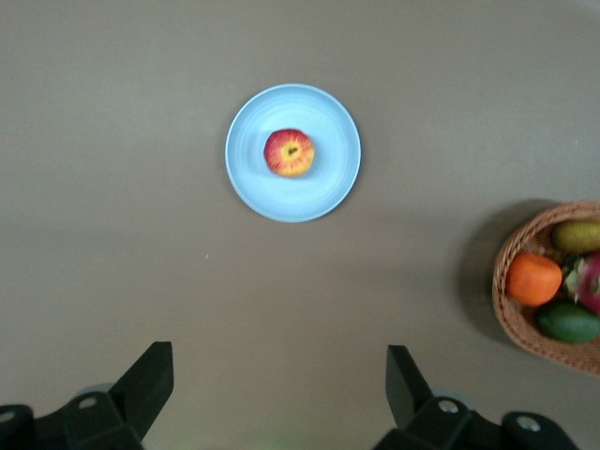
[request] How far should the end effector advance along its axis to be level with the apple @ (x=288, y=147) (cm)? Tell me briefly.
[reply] About 34.0 centimeters.
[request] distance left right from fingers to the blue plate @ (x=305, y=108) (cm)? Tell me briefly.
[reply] Roughly 1.3 centimeters right for the blue plate @ (x=305, y=108).
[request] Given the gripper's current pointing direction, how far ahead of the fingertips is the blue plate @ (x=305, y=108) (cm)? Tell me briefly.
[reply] Around 39.3 centimeters to go.
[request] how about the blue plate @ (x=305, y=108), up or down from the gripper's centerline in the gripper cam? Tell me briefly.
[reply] That's a move up.
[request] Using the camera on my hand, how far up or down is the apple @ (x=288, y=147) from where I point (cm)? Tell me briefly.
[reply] 14.3 centimeters up relative to the gripper axis.
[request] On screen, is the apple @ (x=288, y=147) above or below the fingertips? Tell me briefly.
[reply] The apple @ (x=288, y=147) appears above the fingertips in the image.
